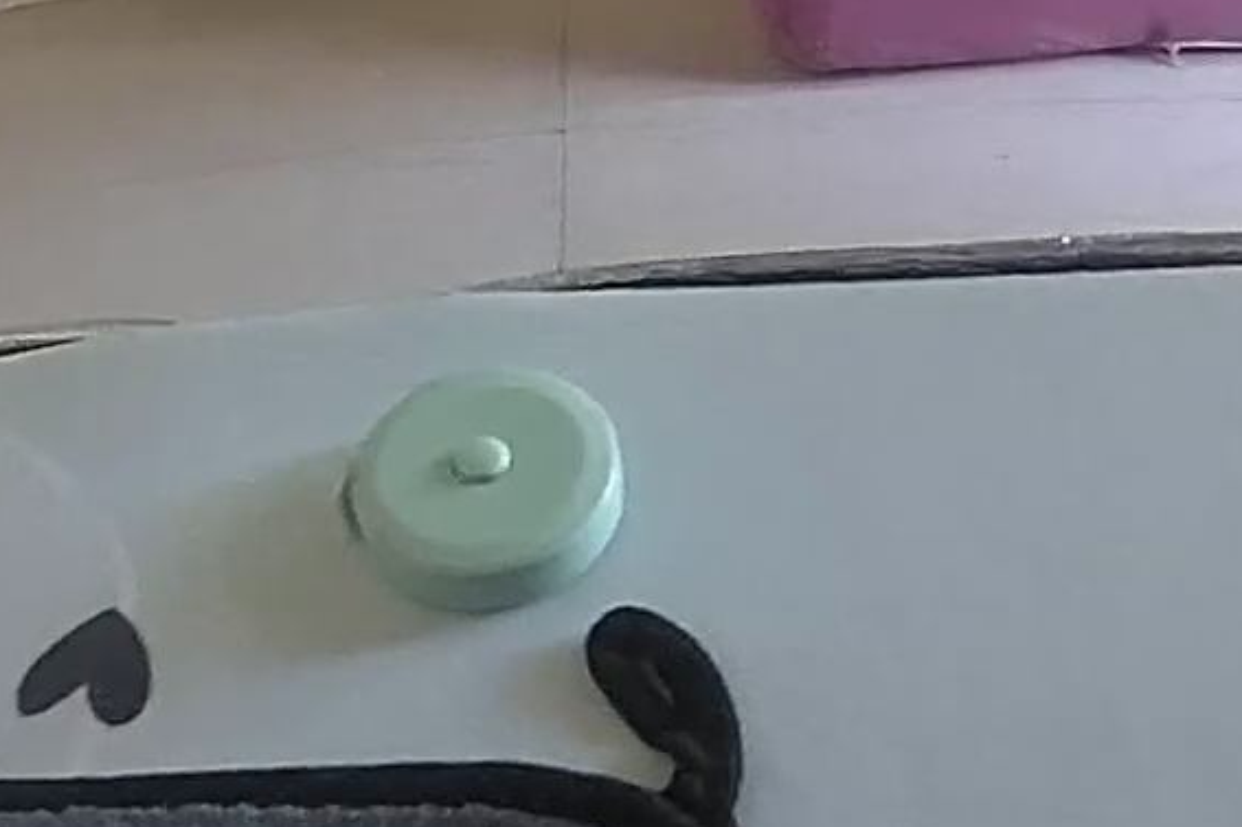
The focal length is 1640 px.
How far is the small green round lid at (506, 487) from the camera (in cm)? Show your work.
Actual size ≈ 5.2 cm
Endpoints: (346, 510), (620, 471)
Apparent size = sqrt((620 - 346)^2 + (510 - 471)^2) = 277 px
Depth = focal length * actual size / apparent size = 1640 * 5.2 / 277 = 30.8 cm
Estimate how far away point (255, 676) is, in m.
0.304
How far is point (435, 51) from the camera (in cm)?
164.9
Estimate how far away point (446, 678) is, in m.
0.296
